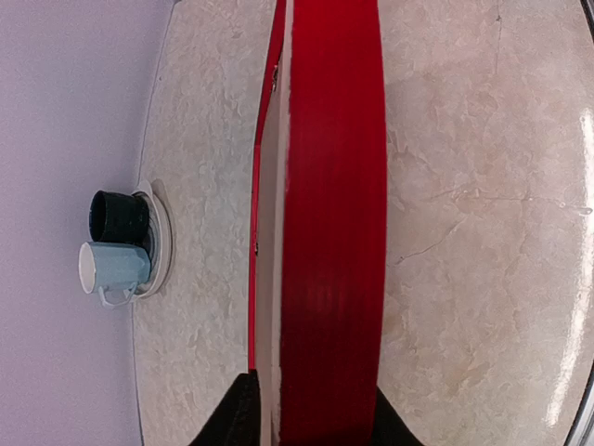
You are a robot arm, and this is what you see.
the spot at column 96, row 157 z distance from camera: 21 in
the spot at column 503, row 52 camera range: 9 in
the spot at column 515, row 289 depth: 9 in
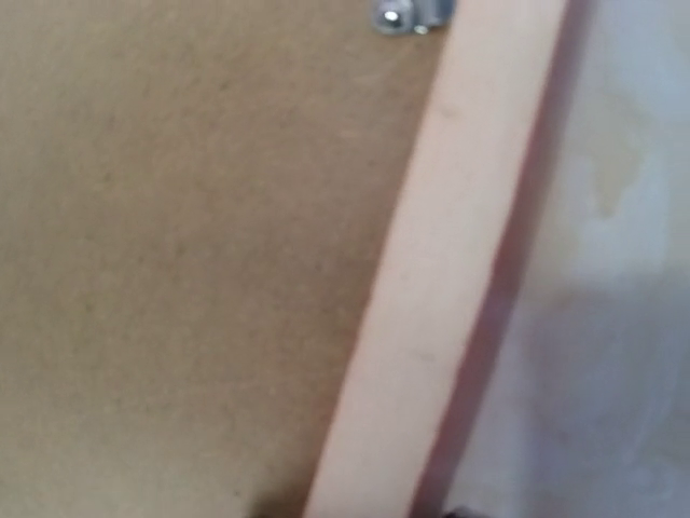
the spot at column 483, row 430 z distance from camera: 3 in
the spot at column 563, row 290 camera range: 3 in
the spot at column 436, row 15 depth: 3 in
